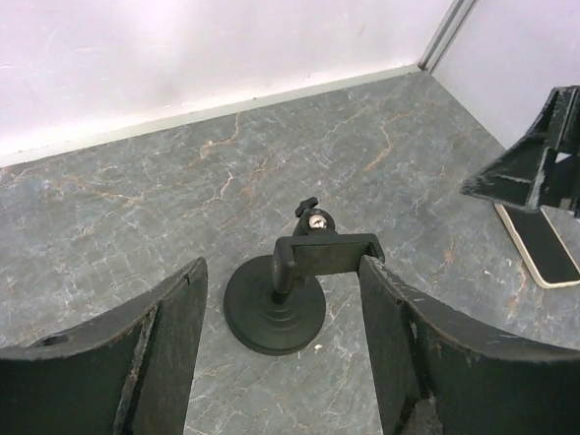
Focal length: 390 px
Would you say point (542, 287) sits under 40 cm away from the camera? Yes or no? no
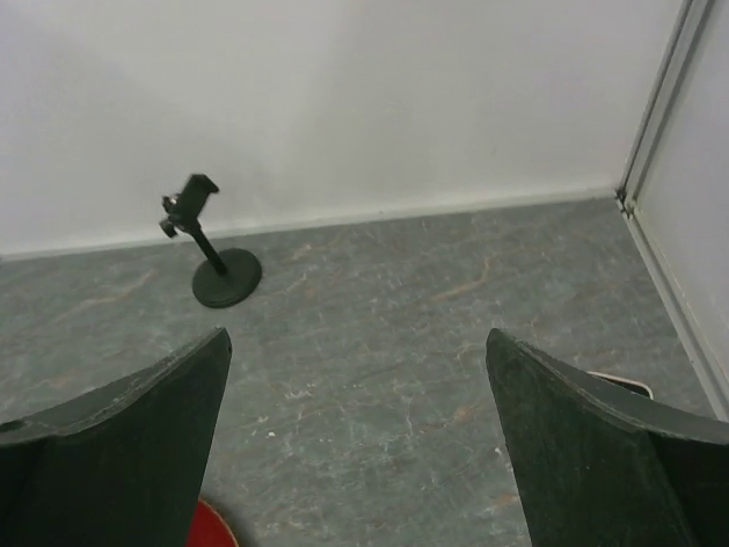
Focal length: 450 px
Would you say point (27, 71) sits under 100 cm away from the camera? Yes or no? yes
